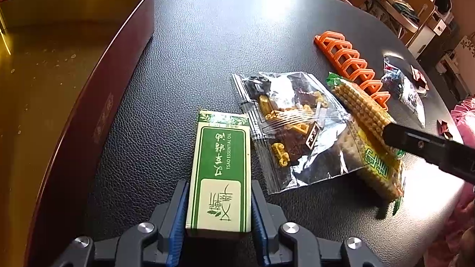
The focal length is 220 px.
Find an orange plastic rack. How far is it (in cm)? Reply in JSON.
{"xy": [338, 50], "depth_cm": 23.5}
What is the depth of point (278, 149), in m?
0.149
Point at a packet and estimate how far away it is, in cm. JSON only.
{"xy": [297, 120], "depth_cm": 16.3}
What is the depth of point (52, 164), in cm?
7.1
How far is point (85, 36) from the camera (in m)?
0.186
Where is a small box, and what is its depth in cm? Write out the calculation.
Position in the image: (221, 176)
Edge pixels: (192, 171), (250, 178)
Apparent span = √((250 − 192)² + (178 − 171)²) = 58 px
True span ≈ 3.0 cm
Distance from the camera = focal length × true span / apparent span = 220 × 3.0 / 58 = 11.4 cm
